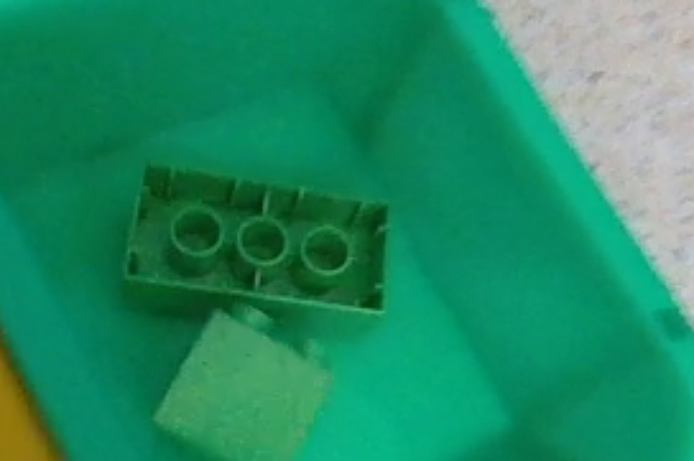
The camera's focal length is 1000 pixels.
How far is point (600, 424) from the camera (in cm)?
23.5
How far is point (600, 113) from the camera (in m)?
0.32
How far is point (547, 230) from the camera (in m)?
0.22
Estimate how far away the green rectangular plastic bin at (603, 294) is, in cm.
19.8
